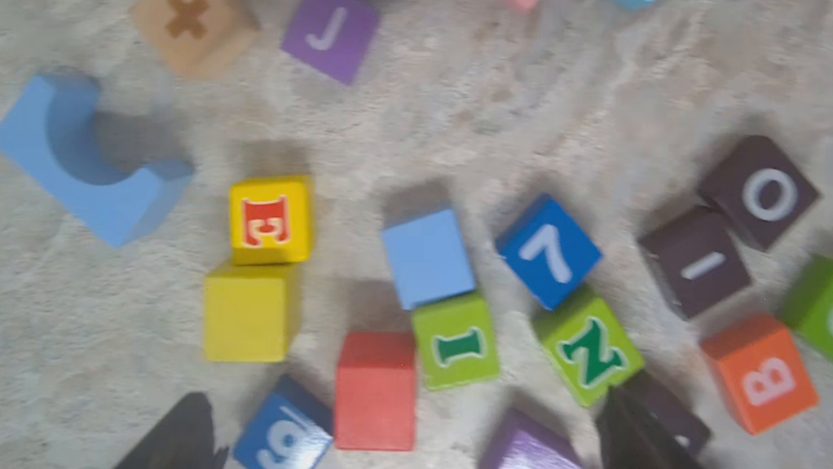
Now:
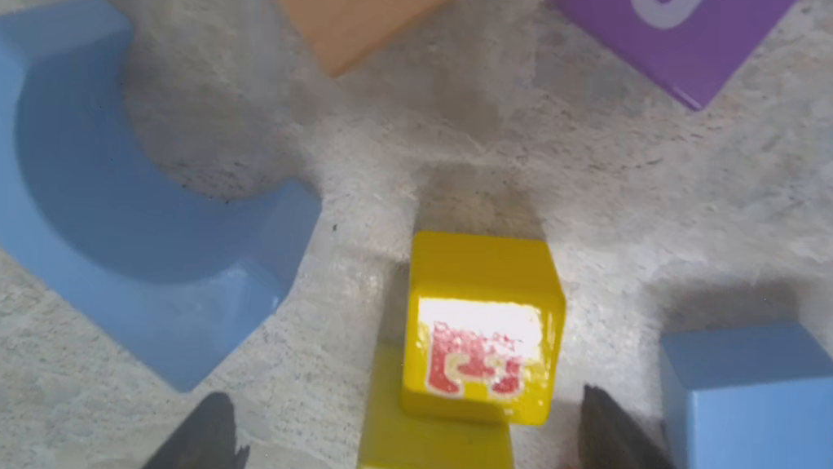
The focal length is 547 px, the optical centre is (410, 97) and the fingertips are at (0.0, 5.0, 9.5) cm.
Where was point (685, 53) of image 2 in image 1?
[335, 59]
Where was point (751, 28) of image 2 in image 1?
[358, 45]
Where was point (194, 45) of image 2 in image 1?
[130, 97]
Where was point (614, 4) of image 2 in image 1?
[301, 43]
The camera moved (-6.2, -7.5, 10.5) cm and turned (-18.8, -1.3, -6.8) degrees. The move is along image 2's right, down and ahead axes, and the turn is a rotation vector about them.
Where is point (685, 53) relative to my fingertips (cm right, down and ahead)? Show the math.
Same point in image 1: (335, 59)
Lens distortion: small
Without the rotation = (335, 59) rotated by (18.8, 1.3, 6.8) degrees = (359, -141)
Shift in x = 359 - 685 = -326 px
Pixels from centre = 359 - 410 = -51 px
Depth = (focal length * move right - pixels from centre * move ahead) / shift = (547 * (-6.2) - (-51) * 10.5) / (-326) = (-3391.4 - (-535.5)) / (-326) = -2855.9 / (-326) = 8.8 cm
Right of the camera = (x - centre x) * depth / focal length = (685 - 410) * 8.8 / 547 = 4.4 cm
Down from the camera = (y - centre y) * depth / focal length = (53 - 97) * 8.8 / 547 = -0.7 cm
From the fingertips = (right, down, depth) - fingertips = (4.4, -0.7, 8.8) - (0.0, 5.0, 9.5) = (4.4, -5.7, -0.7) cm
Between the fingers? no
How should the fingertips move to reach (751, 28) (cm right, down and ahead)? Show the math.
Same point in image 1: (358, 45)
Lens distortion: small
Without the rotation = (358, 45) rotated by (18.8, 1.3, 6.8) degrees = (385, -154)
Shift in x = 385 - 751 = -366 px
Pixels from centre = 385 - 410 = -25 px
Depth = (focal length * move right - pixels from centre * move ahead) / shift = (547 * (-6.2) - (-25) * 10.5) / (-366) = (-3391.4 - (-262.5)) / (-366) = -3128.9 / (-366) = 8.5 cm
Right of the camera = (x - centre x) * depth / focal length = (751 - 410) * 8.5 / 547 = 5.3 cm
Down from the camera = (y - centre y) * depth / focal length = (28 - 97) * 8.5 / 547 = -1.1 cm
From the fingertips = (right, down, depth) - fingertips = (5.3, -1.1, 8.5) - (0.0, 5.0, 9.5) = (5.3, -6.1, -1.0) cm
Between the fingers? no
